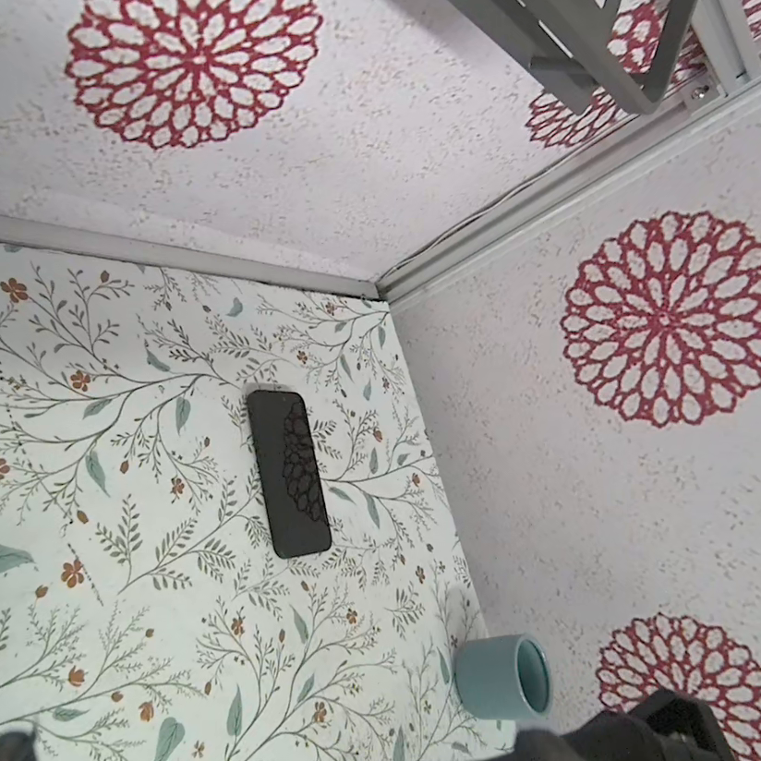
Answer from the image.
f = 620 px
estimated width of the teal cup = 9.8 cm
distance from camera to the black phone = 56.3 cm
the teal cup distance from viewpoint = 61.0 cm
